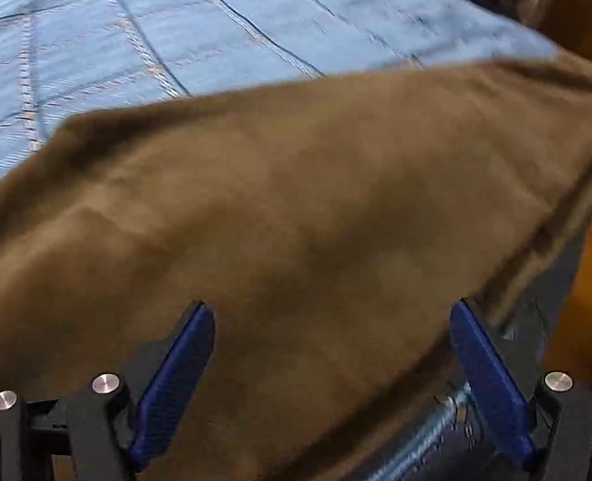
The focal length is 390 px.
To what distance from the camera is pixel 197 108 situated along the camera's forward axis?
0.797 feet

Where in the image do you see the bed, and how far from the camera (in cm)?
[149,7], 41.4 cm

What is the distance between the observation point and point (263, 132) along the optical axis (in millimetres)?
237

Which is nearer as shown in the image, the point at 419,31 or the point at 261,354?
the point at 261,354

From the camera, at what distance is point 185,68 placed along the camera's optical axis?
342 mm

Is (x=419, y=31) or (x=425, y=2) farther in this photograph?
(x=425, y=2)

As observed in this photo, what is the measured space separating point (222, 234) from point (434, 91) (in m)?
0.219

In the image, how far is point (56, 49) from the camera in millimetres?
336

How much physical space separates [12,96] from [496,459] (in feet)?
1.638

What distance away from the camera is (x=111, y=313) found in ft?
0.528

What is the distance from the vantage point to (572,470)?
0.046 m

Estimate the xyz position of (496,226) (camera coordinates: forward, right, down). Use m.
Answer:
(0.238, 0.136, -0.008)

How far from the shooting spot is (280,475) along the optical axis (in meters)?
0.148

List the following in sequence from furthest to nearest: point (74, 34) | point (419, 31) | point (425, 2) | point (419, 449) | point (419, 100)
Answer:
point (425, 2), point (419, 31), point (74, 34), point (419, 100), point (419, 449)

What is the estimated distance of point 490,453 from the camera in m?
0.200

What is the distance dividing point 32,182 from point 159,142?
88 mm

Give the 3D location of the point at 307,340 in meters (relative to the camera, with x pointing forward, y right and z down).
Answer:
(0.178, 0.005, 0.047)

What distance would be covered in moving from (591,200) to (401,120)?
23.6 cm
